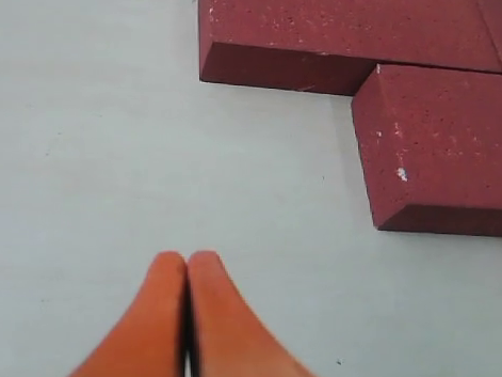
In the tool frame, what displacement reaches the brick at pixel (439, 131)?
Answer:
right 7.3 inches, then down 1.9 inches, then forward 10.3 inches
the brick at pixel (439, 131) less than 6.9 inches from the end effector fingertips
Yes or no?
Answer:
no
